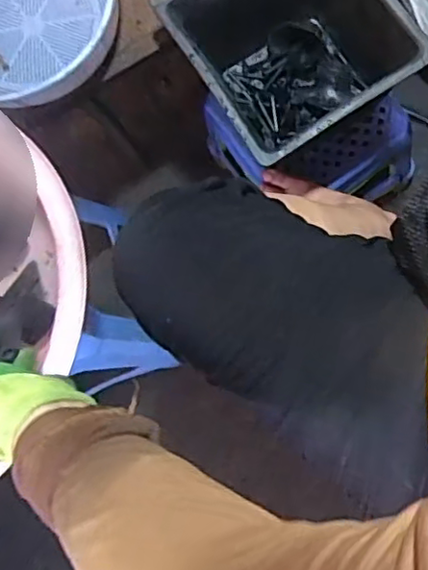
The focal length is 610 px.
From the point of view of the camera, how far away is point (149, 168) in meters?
1.211

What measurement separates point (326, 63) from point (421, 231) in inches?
19.63

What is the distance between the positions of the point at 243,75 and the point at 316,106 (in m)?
0.143

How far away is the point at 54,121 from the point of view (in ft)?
3.708

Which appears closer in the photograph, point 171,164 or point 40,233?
point 40,233

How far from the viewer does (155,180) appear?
1218 mm

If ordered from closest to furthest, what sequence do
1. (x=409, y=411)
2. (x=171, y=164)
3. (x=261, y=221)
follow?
(x=409, y=411), (x=261, y=221), (x=171, y=164)

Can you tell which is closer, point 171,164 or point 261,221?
point 261,221

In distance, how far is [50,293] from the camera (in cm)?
76.2

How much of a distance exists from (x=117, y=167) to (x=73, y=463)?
841 millimetres

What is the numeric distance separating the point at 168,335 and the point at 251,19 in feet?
2.032

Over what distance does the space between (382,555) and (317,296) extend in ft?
0.838

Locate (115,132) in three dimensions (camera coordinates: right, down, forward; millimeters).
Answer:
(-180, -291, 1176)

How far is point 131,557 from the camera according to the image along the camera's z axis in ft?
1.159

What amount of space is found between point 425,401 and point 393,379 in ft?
0.087

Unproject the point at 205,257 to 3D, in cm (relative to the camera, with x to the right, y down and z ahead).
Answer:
(-0.5, -2.3, 48.1)

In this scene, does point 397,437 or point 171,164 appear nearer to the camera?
point 397,437

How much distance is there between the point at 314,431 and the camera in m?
0.454

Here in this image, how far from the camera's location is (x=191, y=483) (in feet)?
1.282

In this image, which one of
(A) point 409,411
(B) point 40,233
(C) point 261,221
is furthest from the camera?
(B) point 40,233

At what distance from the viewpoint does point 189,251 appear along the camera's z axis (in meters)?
0.485

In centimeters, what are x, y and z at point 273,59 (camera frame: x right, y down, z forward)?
(8.7, -33.6, 87.4)

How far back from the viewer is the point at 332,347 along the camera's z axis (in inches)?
17.82
